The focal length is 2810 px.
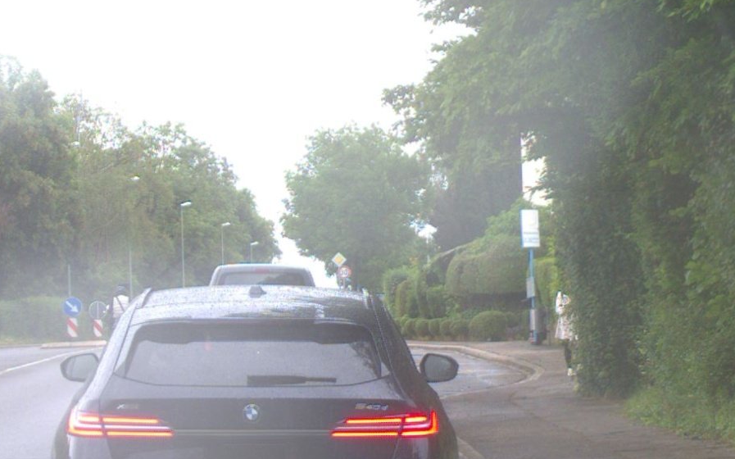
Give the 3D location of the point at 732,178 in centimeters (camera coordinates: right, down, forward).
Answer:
(336, -47, 2603)

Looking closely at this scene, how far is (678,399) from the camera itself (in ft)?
94.2

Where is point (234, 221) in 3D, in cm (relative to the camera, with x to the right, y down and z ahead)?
(-56, -3, 1182)

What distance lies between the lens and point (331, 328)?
38.9 feet

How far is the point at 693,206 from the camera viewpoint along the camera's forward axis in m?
26.8

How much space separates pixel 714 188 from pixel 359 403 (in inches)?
611

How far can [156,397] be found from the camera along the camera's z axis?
464 inches

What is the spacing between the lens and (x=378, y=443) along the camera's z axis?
11898mm

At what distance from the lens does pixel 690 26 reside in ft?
75.4

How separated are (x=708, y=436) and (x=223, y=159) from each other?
1342 centimetres

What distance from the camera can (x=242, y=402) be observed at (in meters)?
11.8

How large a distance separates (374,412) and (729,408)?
1302 cm

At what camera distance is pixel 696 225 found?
27025 mm

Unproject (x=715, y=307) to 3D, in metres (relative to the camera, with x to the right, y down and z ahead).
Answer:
(3.26, 0.73, 26.34)

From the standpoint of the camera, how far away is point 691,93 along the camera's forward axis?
23.6m
